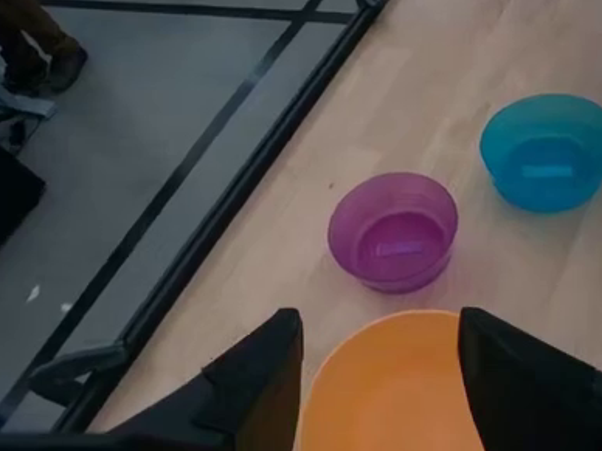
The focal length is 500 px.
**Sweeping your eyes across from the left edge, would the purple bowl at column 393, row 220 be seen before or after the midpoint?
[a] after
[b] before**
[a]

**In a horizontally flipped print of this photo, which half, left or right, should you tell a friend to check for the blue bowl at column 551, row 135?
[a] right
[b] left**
[b]

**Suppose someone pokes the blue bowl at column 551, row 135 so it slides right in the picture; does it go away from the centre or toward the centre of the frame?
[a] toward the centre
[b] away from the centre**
[b]

